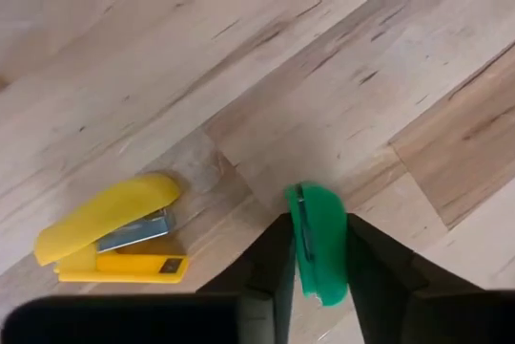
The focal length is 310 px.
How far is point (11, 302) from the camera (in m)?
0.097
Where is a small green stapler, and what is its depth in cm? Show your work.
Position in the image: (316, 240)
Edges: (312, 183), (333, 305)
Size in the image = √((333 − 312)² + (305 − 183)²) = 124 px
Actual size ≈ 3.9 cm
Distance = focal length × actual size / size in the image = 310 × 3.9 / 124 = 9.8 cm
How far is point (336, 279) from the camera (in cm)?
9.5
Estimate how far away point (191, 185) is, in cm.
10.3
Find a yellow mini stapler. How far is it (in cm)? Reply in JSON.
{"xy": [111, 234], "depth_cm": 8.8}
